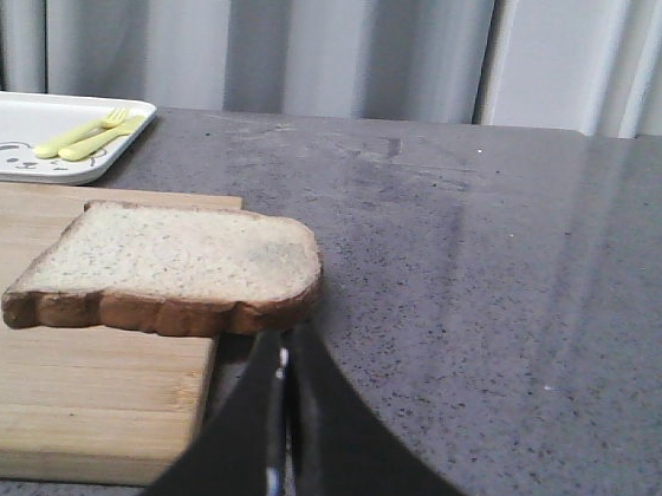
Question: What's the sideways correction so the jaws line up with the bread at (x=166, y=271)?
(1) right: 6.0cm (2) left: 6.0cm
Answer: 2

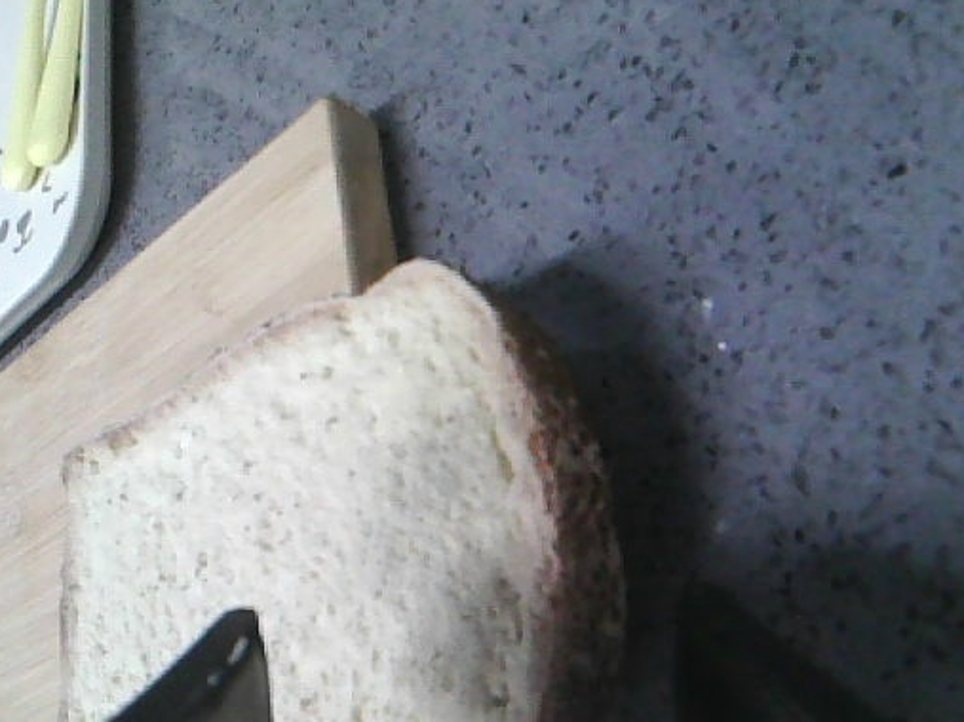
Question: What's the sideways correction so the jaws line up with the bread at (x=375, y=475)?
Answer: Left: 1.8cm.

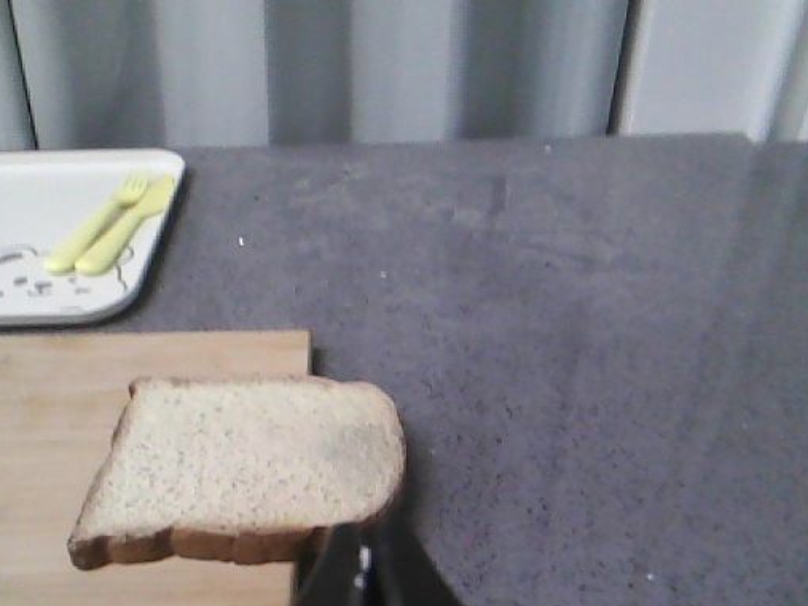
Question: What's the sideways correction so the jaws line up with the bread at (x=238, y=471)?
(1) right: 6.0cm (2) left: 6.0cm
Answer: 2

